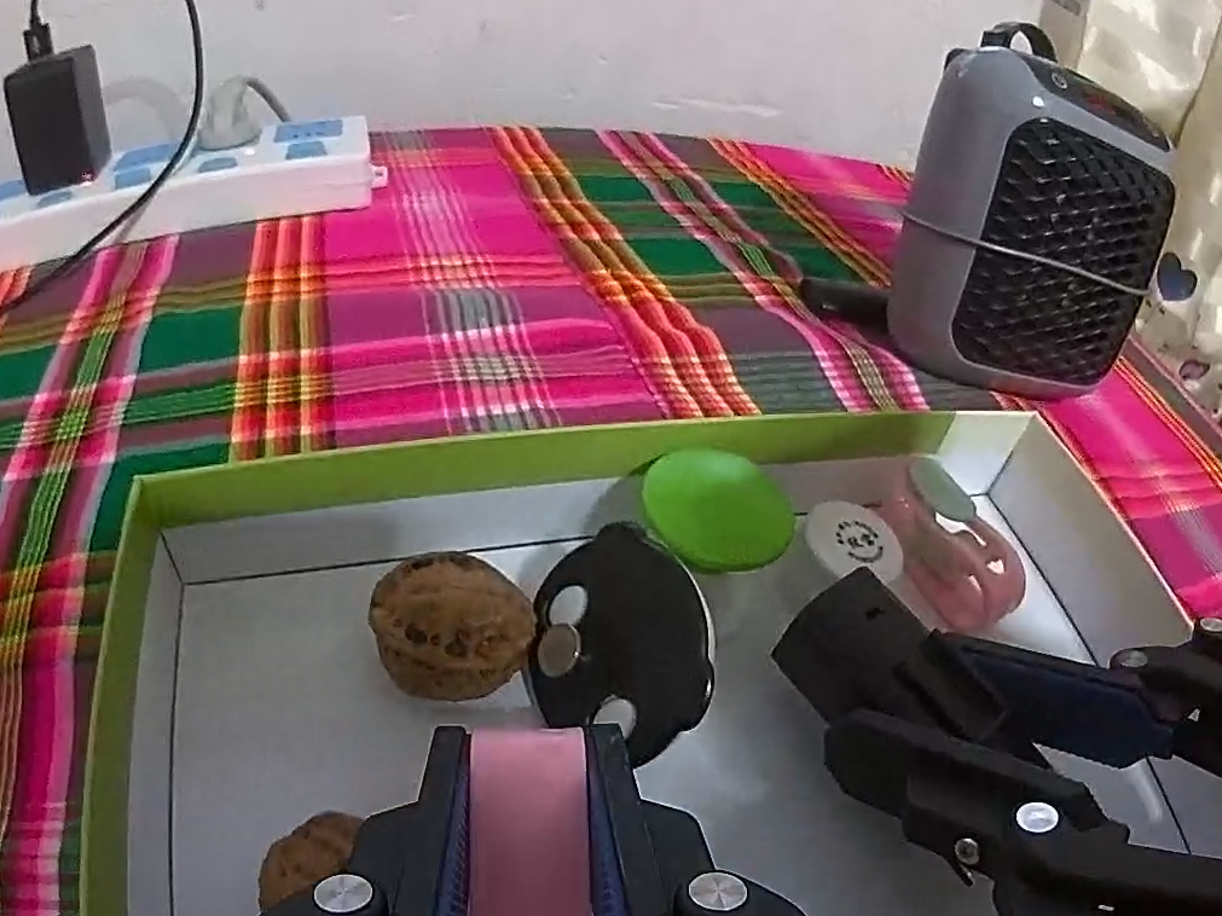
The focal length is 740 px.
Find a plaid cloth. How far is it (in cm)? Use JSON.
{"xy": [405, 319], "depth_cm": 24.1}
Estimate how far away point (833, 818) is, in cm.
13.7
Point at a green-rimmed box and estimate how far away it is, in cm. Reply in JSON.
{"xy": [127, 609], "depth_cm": 12.4}
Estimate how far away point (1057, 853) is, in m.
0.077
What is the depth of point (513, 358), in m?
0.230
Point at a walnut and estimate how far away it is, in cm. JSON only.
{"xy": [450, 624], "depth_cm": 13.4}
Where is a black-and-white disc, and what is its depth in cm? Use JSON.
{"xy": [623, 639], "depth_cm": 13.7}
